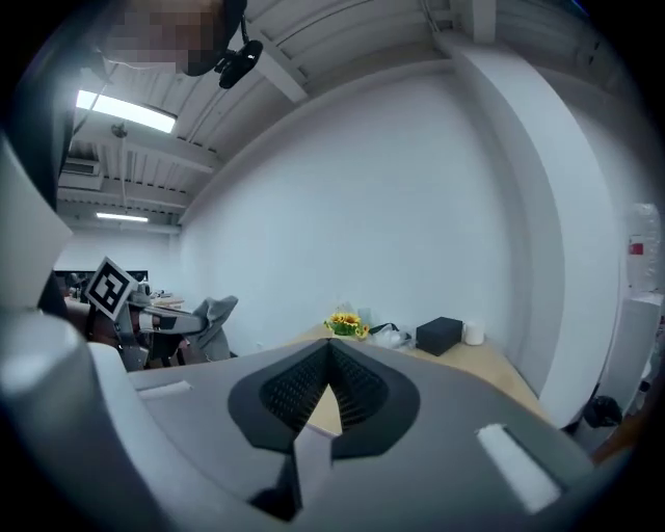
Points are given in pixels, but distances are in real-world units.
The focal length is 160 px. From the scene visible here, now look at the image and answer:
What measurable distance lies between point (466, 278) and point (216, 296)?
2618 millimetres

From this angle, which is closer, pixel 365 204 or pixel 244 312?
pixel 365 204

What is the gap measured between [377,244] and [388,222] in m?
0.142

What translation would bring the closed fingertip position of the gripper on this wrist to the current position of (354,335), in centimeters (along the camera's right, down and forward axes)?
(10.7, 26.8, 55.9)

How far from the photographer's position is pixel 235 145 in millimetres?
1603

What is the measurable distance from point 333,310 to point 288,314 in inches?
16.57

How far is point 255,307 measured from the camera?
1431 millimetres

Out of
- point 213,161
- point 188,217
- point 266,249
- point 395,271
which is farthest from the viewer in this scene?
point 188,217

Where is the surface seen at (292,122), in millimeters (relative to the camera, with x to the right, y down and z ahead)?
(-402, -1420, 1232)

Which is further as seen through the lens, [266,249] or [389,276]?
[266,249]

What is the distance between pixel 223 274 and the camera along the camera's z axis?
5.734ft

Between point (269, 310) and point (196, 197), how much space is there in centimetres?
284.5

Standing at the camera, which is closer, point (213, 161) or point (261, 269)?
point (261, 269)

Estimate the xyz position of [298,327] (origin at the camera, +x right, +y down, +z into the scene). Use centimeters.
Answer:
(-26.6, 50.4, 116.6)

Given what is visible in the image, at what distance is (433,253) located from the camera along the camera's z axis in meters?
0.761

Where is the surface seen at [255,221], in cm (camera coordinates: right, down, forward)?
(-76.7, -41.4, 143.4)

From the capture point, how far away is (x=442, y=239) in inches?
29.18

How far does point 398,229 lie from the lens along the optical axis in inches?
33.37

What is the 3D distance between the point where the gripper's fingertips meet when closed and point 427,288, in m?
0.850

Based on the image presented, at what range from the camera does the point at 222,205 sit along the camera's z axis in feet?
5.845

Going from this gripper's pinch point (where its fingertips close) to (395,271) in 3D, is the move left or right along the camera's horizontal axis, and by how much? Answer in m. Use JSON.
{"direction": "right", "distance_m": 0.363}

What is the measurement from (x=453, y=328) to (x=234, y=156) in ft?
8.629

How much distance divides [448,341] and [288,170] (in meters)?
1.610

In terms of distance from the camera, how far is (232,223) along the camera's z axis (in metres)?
1.646

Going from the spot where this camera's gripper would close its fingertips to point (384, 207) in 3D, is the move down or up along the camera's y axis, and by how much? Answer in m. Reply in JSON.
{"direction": "up", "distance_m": 0.390}

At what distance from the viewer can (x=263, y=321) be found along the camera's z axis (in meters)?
1.371

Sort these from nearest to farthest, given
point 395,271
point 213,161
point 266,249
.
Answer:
point 395,271 → point 266,249 → point 213,161
